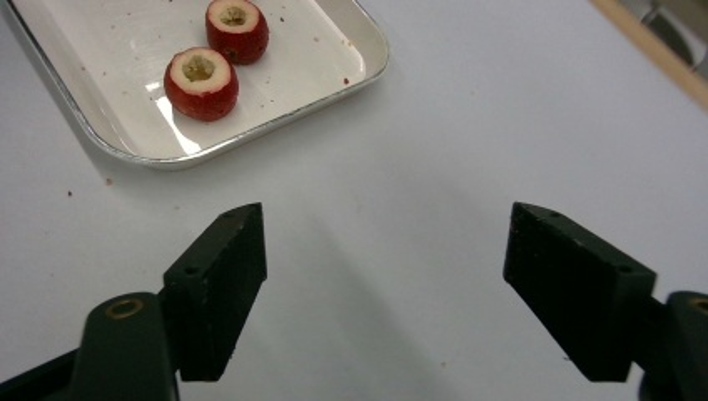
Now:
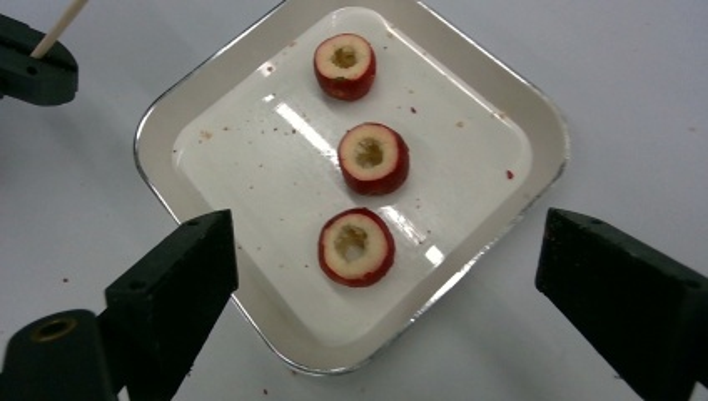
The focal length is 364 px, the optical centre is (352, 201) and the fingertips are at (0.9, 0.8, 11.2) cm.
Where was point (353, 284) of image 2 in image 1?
[193, 110]
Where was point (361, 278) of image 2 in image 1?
[200, 95]
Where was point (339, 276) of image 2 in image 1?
[180, 88]
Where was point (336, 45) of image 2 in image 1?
out of view
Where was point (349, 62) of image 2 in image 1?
out of view
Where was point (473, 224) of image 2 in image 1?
[307, 102]
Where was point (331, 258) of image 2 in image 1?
[176, 74]
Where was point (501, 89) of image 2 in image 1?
[351, 21]
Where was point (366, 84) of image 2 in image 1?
out of view
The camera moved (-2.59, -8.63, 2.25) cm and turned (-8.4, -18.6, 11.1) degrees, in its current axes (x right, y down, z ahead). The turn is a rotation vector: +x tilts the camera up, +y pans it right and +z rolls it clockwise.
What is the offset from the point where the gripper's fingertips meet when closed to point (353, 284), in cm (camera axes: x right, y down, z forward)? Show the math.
In image 1: (193, 110)
Lens distortion: small
Corrected for the turn = (193, 110) rotated by (8.4, 18.6, -11.1) degrees = (298, 82)
Parallax in y = 82 − 284 = -202 px
Pixels from centre = 82 − 201 = -119 px
Depth = (focal length × move down − pixels from centre × move ahead) / parallax = (364 × (-8.63) − (-119) × 2.25) / (-202) = (-3141.32 − (-267.75)) / (-202) = -2873.57 / (-202) = 14.2 cm
Right of the camera = (x − centre x) × depth / focal length = (353 − 352) × 14.2 / 364 = 0.0 cm
Down from the camera = (y − centre y) × depth / focal length = (284 − 201) × 14.2 / 364 = 3.2 cm
Offset = (right, down, depth) − fingertips = (0.0, 3.2, 14.2) − (0.9, 0.8, 11.2) = (-0.9, 2.4, 3.0) cm
Is that point where the fingertips would close? no
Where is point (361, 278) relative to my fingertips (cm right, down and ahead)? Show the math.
In image 1: (200, 95)
Lens distortion: small
Corrected for the turn = (200, 95) rotated by (8.4, 18.6, -11.1) degrees = (300, 66)
Parallax in y = 66 − 278 = -212 px
Pixels from centre = 66 − 201 = -135 px
Depth = (focal length × move down − pixels from centre × move ahead) / parallax = (364 × (-8.63) − (-135) × 2.25) / (-212) = (-3141.32 − (-303.75)) / (-212) = -2837.57 / (-212) = 13.4 cm
Right of the camera = (x − centre x) × depth / focal length = (361 − 352) × 13.4 / 364 = 0.3 cm
Down from the camera = (y − centre y) × depth / focal length = (278 − 201) × 13.4 / 364 = 2.8 cm
Offset = (right, down, depth) − fingertips = (0.3, 2.8, 13.4) − (0.9, 0.8, 11.2) = (-0.6, 2.0, 2.2) cm
Is that point where the fingertips would close? no
